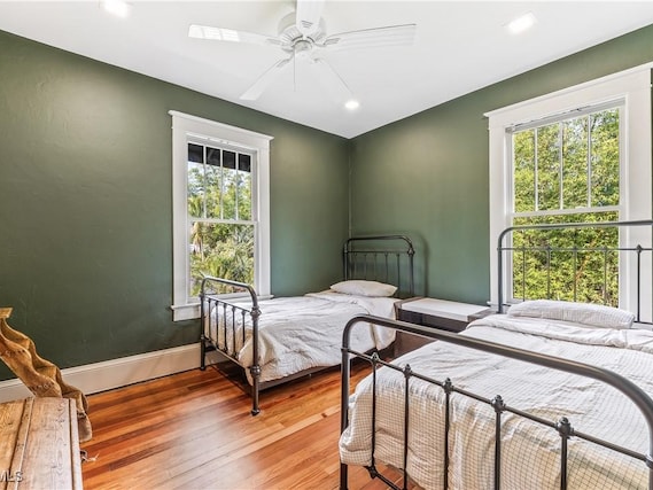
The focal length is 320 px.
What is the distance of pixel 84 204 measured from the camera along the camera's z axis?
2.43 metres

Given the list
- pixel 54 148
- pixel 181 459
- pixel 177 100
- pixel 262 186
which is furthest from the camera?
pixel 262 186

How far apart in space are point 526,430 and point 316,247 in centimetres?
319

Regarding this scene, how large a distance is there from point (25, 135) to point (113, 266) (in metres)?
1.09

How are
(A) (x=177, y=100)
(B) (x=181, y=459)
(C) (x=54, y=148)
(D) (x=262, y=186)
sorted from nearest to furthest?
(B) (x=181, y=459) < (C) (x=54, y=148) < (A) (x=177, y=100) < (D) (x=262, y=186)

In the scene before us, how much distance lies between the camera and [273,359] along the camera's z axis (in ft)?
7.67

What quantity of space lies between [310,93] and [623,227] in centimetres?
273

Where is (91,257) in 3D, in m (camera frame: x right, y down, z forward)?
(-1.86, 0.10, 2.46)

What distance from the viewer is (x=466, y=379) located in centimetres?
130

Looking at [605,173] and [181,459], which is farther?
[605,173]

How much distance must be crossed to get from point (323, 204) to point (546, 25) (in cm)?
261

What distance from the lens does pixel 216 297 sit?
3079 mm

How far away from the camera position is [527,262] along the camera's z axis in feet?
9.63

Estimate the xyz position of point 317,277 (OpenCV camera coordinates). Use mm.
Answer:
(-125, 405, 4065)

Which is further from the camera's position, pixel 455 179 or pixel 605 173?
pixel 455 179

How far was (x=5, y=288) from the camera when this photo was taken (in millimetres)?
2123

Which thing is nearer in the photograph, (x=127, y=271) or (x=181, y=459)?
(x=181, y=459)

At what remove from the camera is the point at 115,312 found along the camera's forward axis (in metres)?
2.56

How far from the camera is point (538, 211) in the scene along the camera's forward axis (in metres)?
2.86

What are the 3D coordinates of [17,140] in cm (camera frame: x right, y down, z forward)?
(-217, -73, 217)

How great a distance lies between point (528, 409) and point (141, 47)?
10.3 ft

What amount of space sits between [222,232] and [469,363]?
2596mm

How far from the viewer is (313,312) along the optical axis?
2806 millimetres
